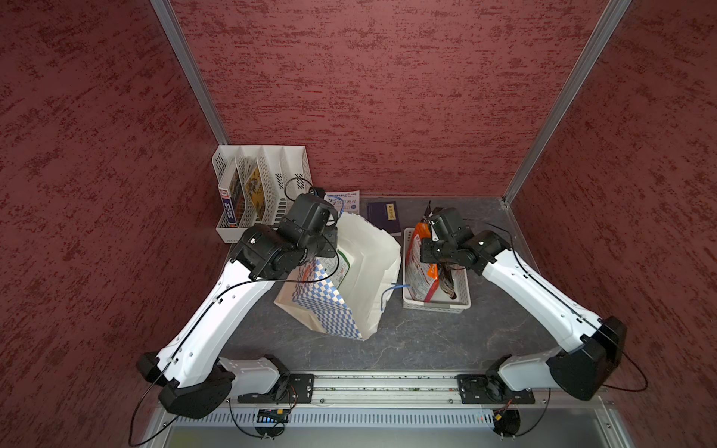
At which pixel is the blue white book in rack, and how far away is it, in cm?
(229, 210), 98.9 cm
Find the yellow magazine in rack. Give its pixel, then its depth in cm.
(254, 184), 100.0 cm
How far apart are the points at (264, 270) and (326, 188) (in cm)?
88.6
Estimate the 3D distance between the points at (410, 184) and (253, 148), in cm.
66.8
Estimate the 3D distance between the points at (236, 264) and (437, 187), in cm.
100.1
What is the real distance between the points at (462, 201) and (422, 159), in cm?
28.1
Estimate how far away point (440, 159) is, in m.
1.11
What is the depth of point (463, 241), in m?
0.58
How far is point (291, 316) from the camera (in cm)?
80.4
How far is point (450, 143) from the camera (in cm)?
105.8
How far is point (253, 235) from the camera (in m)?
0.41
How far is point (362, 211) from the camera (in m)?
1.19
